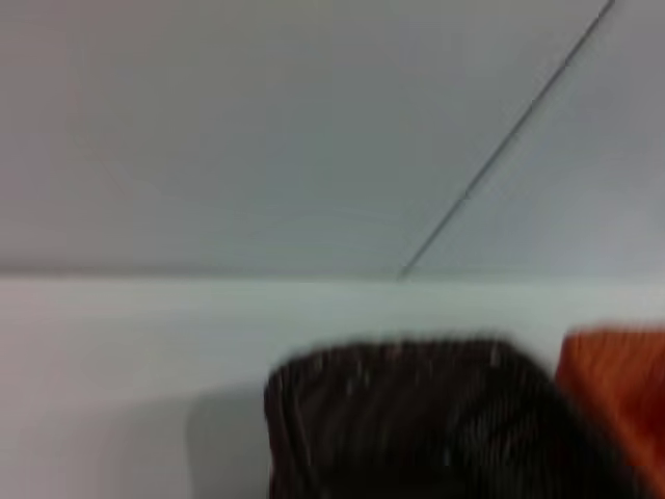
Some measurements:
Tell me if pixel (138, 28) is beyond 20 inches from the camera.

no

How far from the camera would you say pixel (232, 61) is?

About 351 millimetres.

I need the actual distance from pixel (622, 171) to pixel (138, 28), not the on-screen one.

Approximately 467 millimetres.

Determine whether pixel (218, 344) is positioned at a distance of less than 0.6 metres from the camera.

yes

